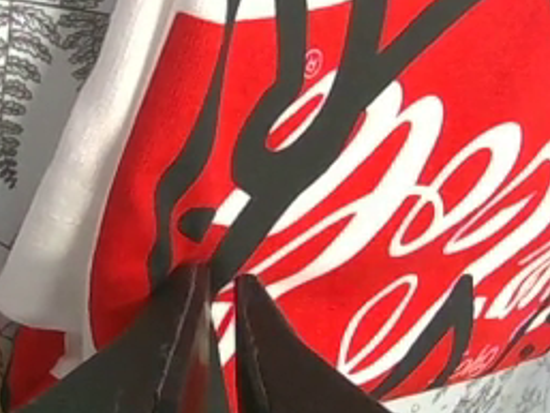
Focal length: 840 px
**Question:** The point at x=262, y=401: more than 70mm from the lens or not?
**Answer:** yep

**Question:** Report the point-to-point distance between the point at x=262, y=401 and the point at x=174, y=369.
**Answer:** 18mm

**Question:** Depth to the point at x=469, y=13, please.
**Answer:** 170mm

**Question:** Camera distance of the point at x=238, y=206?
**Answer:** 146mm

**Question:** Roughly how far is the point at x=469, y=13 from the point at x=3, y=242 in the actual scene?
**Answer:** 101mm

**Question:** What's the distance between the point at x=238, y=206 and the point at x=435, y=217?
**Answer:** 62mm

**Question:** Range to the point at x=289, y=1?
**Answer:** 133mm

